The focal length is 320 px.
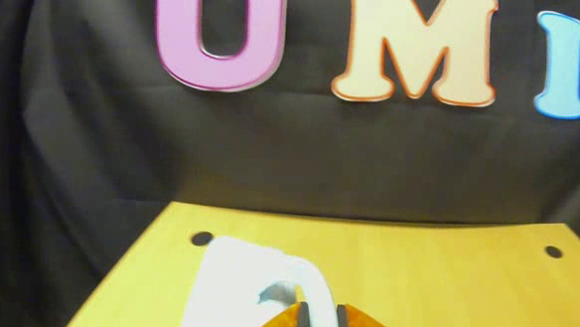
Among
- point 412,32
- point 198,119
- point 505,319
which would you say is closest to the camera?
point 505,319

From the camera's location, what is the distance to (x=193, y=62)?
0.590 meters

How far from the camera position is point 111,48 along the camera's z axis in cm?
58.4

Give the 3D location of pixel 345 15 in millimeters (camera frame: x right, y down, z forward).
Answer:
(95, -315, 528)

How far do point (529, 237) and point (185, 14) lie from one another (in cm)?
97.6

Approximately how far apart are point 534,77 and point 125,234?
1125 mm

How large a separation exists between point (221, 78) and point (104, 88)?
30.0 centimetres

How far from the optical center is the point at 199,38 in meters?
0.567

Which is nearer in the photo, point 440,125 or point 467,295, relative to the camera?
point 467,295

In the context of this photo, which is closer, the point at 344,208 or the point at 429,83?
the point at 429,83

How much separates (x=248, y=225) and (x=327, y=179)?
0.212 m

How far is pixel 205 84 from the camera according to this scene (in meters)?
0.612

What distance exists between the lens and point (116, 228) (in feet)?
2.561

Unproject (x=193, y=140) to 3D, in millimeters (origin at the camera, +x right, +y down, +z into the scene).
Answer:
(-216, -58, 683)

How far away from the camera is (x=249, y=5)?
0.528m

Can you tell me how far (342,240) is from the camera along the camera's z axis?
65.3 centimetres

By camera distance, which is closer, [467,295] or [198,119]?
[467,295]

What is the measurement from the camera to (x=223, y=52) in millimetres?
578

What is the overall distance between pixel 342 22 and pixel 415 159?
0.358 m

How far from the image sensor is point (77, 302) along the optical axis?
28.30 inches

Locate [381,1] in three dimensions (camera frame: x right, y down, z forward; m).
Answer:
(0.162, -0.348, 0.508)

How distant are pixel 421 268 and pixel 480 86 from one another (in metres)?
0.442

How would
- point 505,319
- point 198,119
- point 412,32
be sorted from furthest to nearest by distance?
point 198,119, point 412,32, point 505,319
